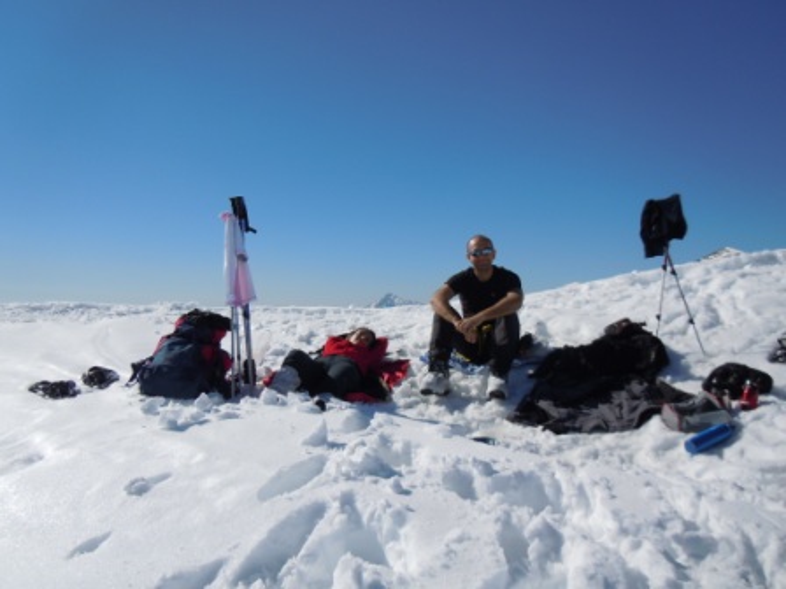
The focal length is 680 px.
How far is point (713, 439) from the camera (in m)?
2.97
